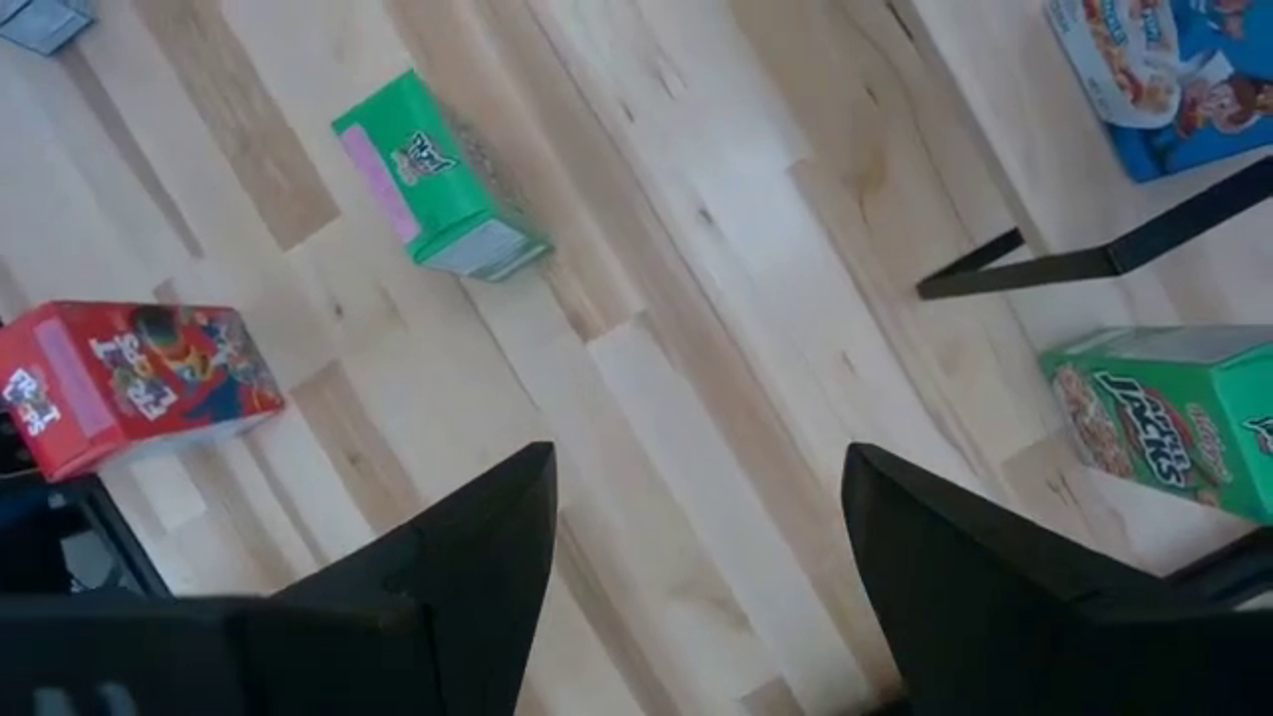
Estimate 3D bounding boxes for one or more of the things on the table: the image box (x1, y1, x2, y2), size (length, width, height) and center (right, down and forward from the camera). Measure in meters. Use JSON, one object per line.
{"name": "green cereal box", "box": [332, 72, 551, 280], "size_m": [0.078, 0.047, 0.124], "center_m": [-0.085, -0.081, 0.329]}

